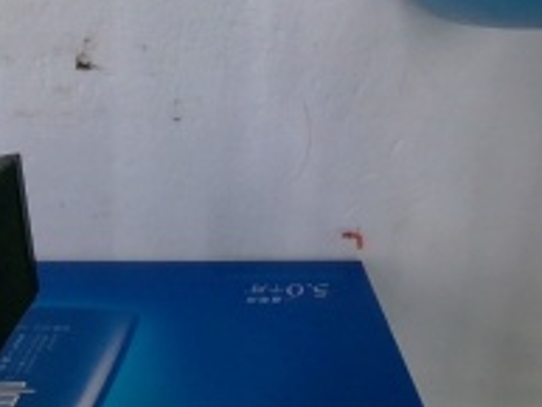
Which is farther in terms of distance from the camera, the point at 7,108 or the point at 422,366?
the point at 422,366

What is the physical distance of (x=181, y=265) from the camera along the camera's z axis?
0.265m

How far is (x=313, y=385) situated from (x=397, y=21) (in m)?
0.144

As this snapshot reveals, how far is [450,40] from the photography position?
9.66 inches

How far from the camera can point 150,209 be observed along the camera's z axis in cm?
26.0

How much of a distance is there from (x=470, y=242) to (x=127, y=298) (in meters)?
0.151

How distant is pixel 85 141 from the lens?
0.249 meters

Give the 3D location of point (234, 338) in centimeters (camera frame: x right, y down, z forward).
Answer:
(-1.2, 4.6, 21.2)

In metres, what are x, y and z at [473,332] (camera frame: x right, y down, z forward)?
(0.095, 0.060, 0.291)

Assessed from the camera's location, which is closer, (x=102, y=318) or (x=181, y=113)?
(x=102, y=318)

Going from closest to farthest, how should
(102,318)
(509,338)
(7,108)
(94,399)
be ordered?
1. (94,399)
2. (102,318)
3. (7,108)
4. (509,338)

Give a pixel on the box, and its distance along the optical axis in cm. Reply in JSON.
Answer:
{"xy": [206, 385], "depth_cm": 18.8}

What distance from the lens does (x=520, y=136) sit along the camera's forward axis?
26.1 cm

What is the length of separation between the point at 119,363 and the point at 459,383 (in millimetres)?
176

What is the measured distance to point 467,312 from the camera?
0.941 ft

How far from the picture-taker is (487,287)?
0.283 meters

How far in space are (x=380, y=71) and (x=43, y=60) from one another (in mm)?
136

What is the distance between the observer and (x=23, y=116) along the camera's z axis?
244 mm
